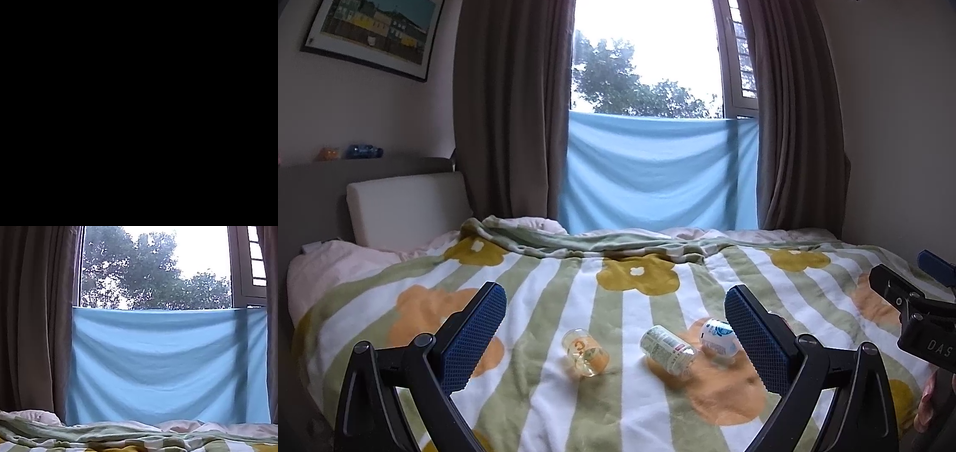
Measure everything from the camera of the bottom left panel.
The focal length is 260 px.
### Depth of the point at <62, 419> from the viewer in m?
1.269 metres

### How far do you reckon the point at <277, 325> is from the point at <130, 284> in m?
0.806 metres

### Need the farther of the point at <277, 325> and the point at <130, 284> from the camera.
the point at <130, 284>

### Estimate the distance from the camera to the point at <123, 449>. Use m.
0.787 metres

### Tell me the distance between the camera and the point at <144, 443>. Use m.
0.792 metres

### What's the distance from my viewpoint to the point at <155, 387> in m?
1.330 metres

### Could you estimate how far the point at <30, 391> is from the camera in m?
1.173 metres

